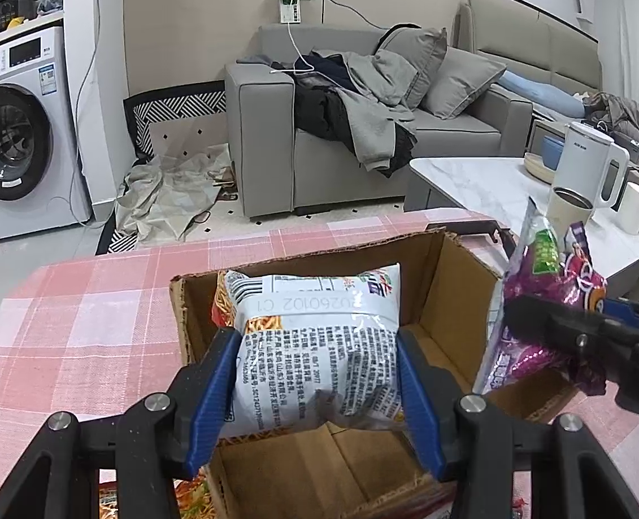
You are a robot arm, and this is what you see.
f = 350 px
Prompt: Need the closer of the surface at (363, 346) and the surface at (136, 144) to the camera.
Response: surface at (363, 346)

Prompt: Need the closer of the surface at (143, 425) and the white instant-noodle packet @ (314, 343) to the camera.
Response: surface at (143, 425)

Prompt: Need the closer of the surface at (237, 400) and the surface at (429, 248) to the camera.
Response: surface at (237, 400)

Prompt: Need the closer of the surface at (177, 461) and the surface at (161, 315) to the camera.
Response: surface at (177, 461)

